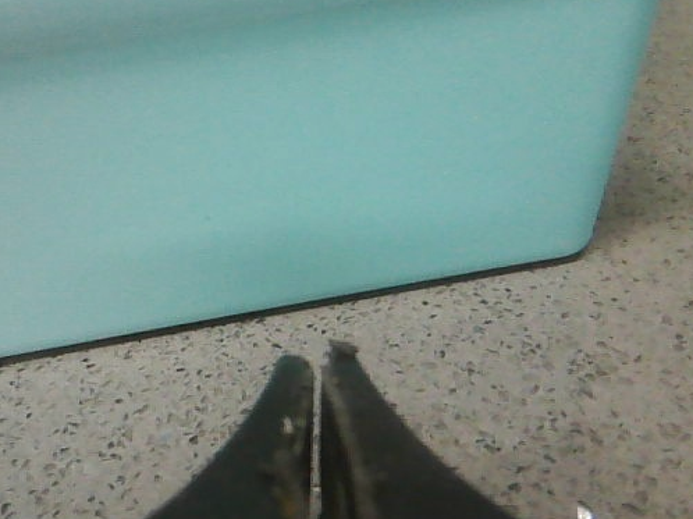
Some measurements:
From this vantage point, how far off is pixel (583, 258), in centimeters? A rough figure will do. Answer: It's 22 centimeters away.
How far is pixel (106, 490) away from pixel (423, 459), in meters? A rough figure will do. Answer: approx 0.11 meters
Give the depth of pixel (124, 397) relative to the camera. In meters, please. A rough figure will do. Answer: That's 0.18 meters.
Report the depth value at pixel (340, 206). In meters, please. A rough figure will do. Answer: 0.18 meters.
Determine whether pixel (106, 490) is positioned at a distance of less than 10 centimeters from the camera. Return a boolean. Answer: false
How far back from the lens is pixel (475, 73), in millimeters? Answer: Pixel (475, 73) sits about 164 millimeters away.
